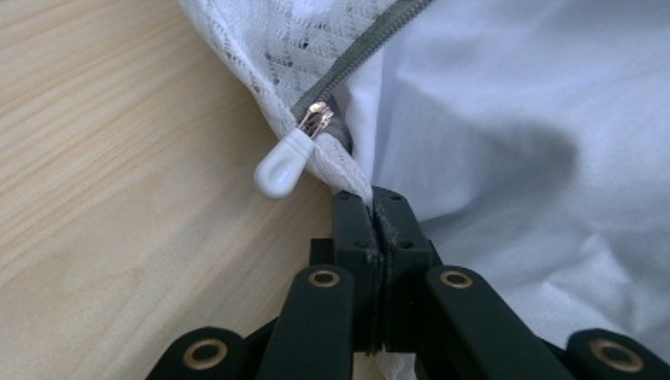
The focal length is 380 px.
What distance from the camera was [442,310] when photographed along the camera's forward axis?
0.063m

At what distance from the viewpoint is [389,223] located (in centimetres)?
8.7

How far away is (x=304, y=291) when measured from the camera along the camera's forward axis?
0.213 ft

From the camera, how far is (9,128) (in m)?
0.136

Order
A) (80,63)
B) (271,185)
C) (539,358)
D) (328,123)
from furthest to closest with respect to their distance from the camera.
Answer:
(80,63) > (328,123) > (271,185) > (539,358)

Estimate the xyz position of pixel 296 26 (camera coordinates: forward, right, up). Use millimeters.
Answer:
(93, -10, 41)

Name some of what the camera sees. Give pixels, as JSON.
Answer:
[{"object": "white mesh bag", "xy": [522, 118]}]

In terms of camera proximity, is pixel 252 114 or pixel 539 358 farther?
pixel 252 114

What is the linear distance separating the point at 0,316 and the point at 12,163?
0.054 metres

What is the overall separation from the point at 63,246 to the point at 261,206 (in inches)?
2.59

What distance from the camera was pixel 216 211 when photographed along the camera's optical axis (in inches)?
5.39

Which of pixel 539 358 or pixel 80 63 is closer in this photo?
pixel 539 358

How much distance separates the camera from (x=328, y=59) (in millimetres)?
93

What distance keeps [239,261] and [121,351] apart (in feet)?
0.141

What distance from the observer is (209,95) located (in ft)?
0.529

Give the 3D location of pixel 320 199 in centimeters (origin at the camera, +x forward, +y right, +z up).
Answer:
(14.8, -0.6, -0.4)

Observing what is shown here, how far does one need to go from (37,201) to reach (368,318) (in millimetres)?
121

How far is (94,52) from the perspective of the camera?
160 millimetres
